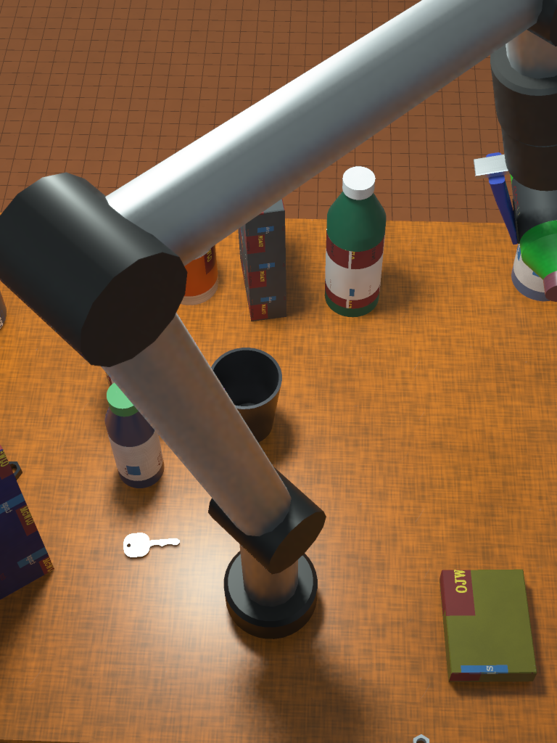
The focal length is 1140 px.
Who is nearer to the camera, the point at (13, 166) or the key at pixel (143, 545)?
The key at pixel (143, 545).

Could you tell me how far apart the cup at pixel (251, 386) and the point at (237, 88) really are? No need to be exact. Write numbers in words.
One hundred twenty-nine centimetres.

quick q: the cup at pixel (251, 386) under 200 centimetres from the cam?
Yes.

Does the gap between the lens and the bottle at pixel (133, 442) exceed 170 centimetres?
No.

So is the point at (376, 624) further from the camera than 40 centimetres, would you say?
Yes.

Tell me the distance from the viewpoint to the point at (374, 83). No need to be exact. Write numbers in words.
Fifty-nine centimetres.

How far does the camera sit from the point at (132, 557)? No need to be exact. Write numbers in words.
One hundred four centimetres.

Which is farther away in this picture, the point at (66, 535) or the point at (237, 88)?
The point at (237, 88).

